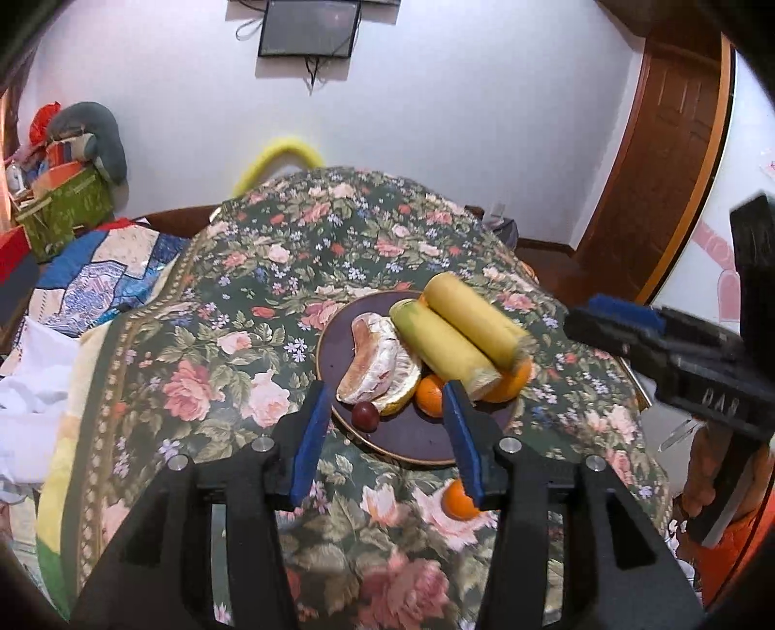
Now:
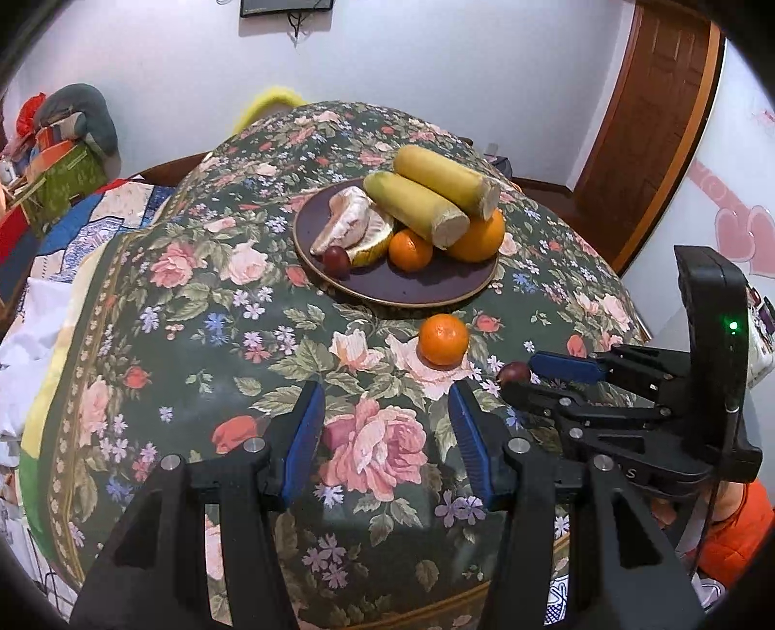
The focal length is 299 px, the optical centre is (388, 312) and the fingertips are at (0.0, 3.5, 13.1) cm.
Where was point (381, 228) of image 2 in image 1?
[408, 372]
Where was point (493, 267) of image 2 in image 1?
[515, 405]
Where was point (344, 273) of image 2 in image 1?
[373, 428]
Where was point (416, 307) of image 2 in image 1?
[442, 463]
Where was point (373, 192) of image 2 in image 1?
[402, 328]
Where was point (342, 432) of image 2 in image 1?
[377, 583]
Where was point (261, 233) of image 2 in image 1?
[280, 361]
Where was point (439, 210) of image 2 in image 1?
[474, 372]
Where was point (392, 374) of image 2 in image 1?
[419, 527]
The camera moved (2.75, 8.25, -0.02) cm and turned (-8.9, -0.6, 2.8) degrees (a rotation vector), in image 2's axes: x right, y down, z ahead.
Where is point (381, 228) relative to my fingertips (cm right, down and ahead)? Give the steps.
Match in image 1: (408, 372)
Lens distortion: small
With the camera's turn undone = (408, 372) rotated by (8.9, 0.6, -2.8) degrees = (412, 324)
Disparity in y = 324 - 228 = 96 px
Pixels from centre = 324 - 312 = 12 px
Depth = (focal length × move down - pixels from centre × move ahead) / disparity = (299 × 8.25 - 12 × (-0.02)) / 96 = (2466.75 - (-0.24)) / 96 = 2466.99 / 96 = 25.7 cm
Right of the camera ≈ -0.6 cm
Down from the camera ≈ -7.4 cm
Offset = (right, down, depth) - fingertips = (-0.6, -7.4, 25.7) - (0.0, 3.5, 13.1) = (-0.6, -10.9, 12.6) cm
If I closed now, would that point be between the fingertips? no
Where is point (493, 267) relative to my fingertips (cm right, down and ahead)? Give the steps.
Match in image 1: (515, 405)
Lens distortion: too large to triangulate
Depth by eye ≈ 25.4 cm
Right of the camera ≈ 9.4 cm
Down from the camera ≈ -4.1 cm
Offset = (right, down, depth) - fingertips = (9.4, -4.1, 25.4) - (0.0, 3.5, 13.1) = (9.4, -7.6, 12.3) cm
If I closed now, would that point be between the fingertips? no
